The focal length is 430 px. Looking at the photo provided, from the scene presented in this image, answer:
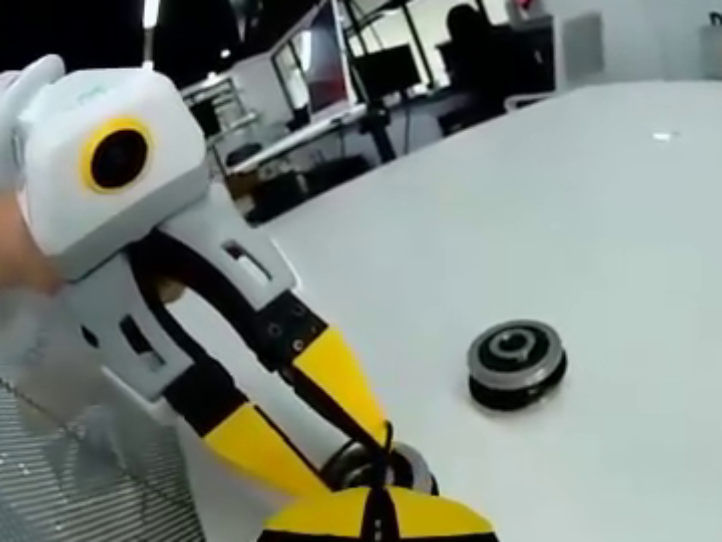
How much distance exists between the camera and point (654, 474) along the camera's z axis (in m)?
0.107

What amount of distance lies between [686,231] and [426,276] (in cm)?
19.4

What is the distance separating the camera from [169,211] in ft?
0.526

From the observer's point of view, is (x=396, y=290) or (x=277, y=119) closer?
(x=396, y=290)

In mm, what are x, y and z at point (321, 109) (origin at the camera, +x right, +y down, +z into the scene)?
(-90, -361, 900)

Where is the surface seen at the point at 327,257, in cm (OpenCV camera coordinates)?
(-3.3, -1.3, 41.7)

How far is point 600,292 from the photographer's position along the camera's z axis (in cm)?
21.1

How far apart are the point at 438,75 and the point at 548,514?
13.627ft

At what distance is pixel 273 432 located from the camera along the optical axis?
0.423 ft

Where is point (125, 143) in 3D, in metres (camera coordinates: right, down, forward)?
(-0.083, -0.045, 0.128)

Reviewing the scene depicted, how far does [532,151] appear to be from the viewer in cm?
53.0

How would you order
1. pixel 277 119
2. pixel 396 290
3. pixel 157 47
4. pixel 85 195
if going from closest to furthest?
pixel 85 195 < pixel 396 290 < pixel 157 47 < pixel 277 119

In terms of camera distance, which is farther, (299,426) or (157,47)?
(157,47)

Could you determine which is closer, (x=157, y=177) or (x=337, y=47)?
(x=157, y=177)

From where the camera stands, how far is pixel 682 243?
0.215m

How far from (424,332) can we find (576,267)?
0.345 ft

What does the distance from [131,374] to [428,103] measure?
2.198m

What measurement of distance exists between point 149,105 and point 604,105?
0.825m

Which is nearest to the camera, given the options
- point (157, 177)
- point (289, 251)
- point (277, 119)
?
point (157, 177)

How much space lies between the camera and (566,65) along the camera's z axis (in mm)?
1464

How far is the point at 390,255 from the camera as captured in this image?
365 millimetres

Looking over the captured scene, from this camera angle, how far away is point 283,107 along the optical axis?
4782 millimetres

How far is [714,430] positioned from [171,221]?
9.04 inches
